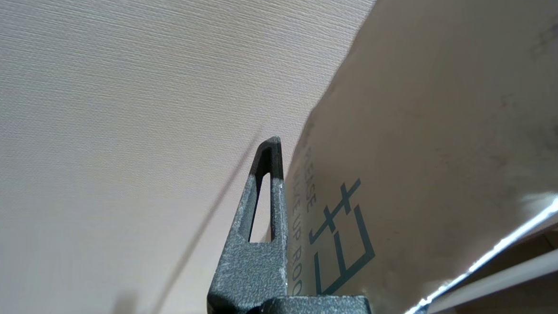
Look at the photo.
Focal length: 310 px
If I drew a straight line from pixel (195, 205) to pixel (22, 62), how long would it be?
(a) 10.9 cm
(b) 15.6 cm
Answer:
b
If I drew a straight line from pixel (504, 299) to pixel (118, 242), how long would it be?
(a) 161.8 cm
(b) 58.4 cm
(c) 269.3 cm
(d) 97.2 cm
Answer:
a
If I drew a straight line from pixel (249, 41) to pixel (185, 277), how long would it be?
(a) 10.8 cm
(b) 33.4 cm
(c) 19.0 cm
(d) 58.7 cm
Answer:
b
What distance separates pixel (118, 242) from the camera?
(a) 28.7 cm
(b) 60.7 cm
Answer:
a
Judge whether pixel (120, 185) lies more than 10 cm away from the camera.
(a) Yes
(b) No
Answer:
a
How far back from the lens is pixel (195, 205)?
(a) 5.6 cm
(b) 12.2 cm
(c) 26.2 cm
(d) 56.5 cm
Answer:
c
